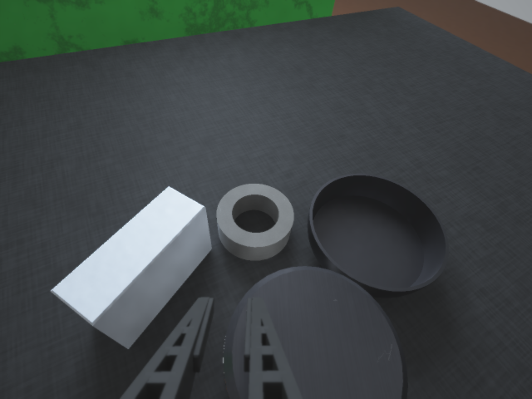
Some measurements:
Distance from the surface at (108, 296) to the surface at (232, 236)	76 mm
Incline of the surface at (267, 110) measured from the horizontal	0°
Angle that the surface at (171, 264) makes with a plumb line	0°
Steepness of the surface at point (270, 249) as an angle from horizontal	90°
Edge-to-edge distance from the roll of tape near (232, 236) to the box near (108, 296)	8 mm
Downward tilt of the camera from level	52°
